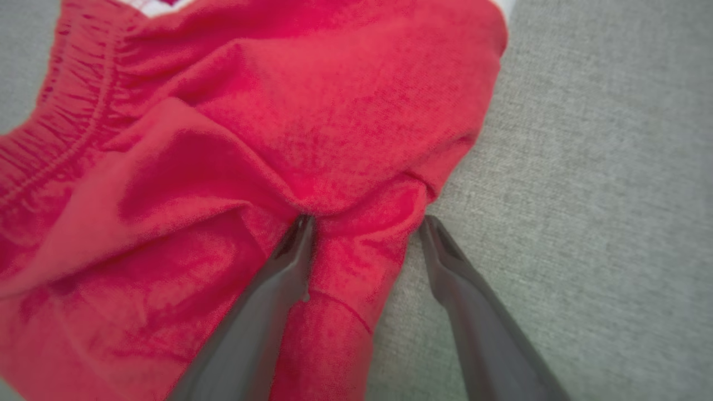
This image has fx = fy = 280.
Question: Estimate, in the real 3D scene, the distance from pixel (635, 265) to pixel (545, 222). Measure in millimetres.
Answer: roughly 31 millimetres

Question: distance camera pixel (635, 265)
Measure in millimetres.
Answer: Somewhere near 86 millimetres.

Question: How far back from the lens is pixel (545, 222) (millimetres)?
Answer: Around 93 millimetres.

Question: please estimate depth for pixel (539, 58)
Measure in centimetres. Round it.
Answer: It's roughly 11 centimetres from the lens.

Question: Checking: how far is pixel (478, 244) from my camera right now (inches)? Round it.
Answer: About 4 inches.

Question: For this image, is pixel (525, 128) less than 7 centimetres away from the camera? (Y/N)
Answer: N.

